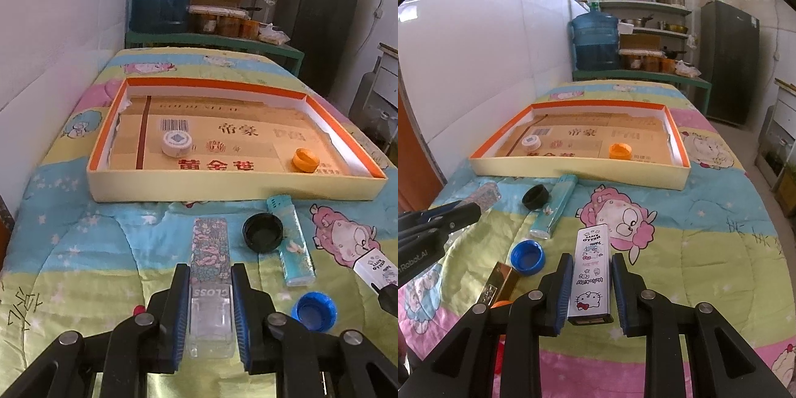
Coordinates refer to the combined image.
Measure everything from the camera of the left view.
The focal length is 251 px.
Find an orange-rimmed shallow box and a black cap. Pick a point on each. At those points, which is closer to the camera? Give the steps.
Orange-rimmed shallow box: pixel (235, 189), depth ≈ 20.3 cm
Black cap: pixel (263, 233), depth ≈ 18.2 cm
Comparison: 18.2 < 20.3
Closer: black cap
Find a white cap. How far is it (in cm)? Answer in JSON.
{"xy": [176, 142], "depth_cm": 23.7}
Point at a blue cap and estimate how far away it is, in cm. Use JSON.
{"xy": [315, 310], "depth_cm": 15.0}
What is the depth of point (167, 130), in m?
0.268
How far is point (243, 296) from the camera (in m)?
0.089
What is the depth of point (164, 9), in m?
0.791
